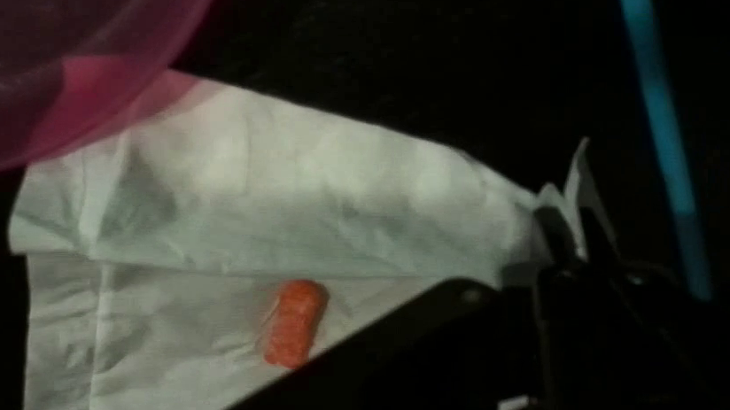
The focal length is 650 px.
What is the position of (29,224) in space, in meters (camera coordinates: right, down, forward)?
(-0.088, 0.005, 0.185)

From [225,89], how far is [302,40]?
0.03 m

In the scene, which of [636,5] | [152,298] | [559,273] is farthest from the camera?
[152,298]

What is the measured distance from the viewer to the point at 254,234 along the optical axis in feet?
0.59

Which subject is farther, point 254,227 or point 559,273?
point 254,227

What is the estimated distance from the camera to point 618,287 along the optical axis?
0.402ft

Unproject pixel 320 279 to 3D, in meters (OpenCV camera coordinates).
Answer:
(-0.012, 0.021, 0.189)

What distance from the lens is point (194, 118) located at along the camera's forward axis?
0.17 meters

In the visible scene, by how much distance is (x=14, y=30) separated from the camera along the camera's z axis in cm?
16.5

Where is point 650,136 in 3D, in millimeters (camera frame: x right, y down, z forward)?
(78, -19, 170)

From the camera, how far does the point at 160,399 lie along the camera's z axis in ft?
0.68

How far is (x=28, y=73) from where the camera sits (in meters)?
0.17

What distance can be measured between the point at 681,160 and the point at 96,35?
0.15 m

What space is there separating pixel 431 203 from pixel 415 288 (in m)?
0.03

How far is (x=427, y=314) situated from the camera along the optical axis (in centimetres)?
11.5

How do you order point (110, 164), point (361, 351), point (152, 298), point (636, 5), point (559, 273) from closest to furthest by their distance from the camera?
point (361, 351), point (559, 273), point (636, 5), point (110, 164), point (152, 298)

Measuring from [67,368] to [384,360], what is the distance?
141 mm

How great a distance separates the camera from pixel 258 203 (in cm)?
17.6

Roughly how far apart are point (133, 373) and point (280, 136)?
0.09m

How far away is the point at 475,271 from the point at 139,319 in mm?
99

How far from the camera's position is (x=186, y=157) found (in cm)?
17.5

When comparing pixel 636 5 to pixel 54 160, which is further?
pixel 54 160

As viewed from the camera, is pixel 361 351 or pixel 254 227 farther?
pixel 254 227
